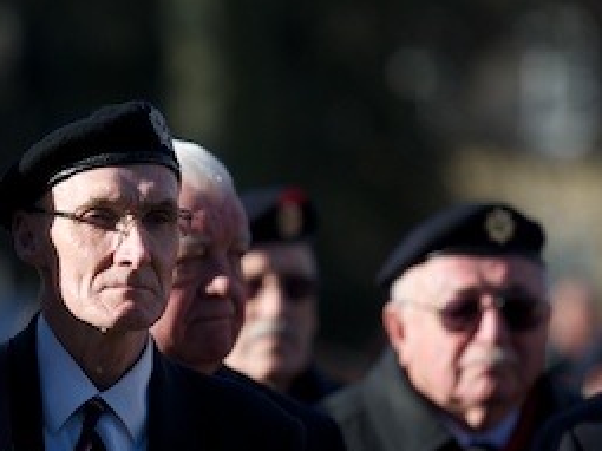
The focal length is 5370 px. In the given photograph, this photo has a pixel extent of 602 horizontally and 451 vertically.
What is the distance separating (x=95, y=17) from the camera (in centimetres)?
4871

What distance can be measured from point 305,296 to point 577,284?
734 inches

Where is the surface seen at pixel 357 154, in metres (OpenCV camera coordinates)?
(0.53, -0.66, 49.88)

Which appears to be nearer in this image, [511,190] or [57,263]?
[57,263]

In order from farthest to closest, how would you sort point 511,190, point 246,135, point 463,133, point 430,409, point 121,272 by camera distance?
point 511,190, point 463,133, point 246,135, point 430,409, point 121,272

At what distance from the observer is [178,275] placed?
14.0m

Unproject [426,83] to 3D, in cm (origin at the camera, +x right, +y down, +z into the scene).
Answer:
(125, -141, 5365)

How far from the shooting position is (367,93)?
49.9m

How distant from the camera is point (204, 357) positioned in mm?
13952

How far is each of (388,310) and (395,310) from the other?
9 cm

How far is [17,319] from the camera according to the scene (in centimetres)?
5041

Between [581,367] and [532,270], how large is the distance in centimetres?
784

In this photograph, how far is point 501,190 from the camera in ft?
228

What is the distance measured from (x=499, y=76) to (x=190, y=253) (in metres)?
63.2

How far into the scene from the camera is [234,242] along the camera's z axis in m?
14.2

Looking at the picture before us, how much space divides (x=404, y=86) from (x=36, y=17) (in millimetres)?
4416

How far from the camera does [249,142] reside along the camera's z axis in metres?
44.6

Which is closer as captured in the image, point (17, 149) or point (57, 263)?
point (57, 263)

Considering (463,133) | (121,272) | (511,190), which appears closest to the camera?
(121,272)

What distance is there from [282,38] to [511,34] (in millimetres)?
7018

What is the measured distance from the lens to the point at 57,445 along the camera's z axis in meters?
10.9

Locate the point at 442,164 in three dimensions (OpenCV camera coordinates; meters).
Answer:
(1.38, -0.60, 52.35)
